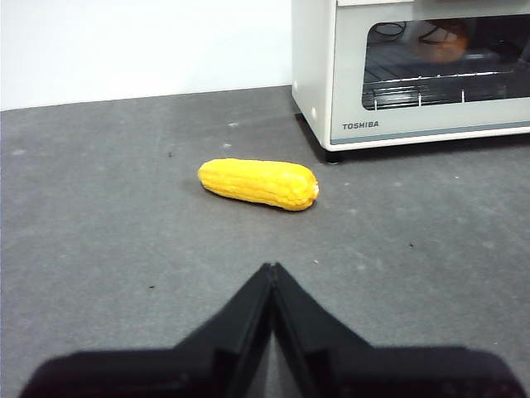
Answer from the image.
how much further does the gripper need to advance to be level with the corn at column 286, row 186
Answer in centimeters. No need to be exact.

23 cm.

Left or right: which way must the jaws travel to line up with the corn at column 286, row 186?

Right.

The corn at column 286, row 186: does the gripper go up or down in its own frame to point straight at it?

Down.

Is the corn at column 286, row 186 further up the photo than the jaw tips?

Yes.

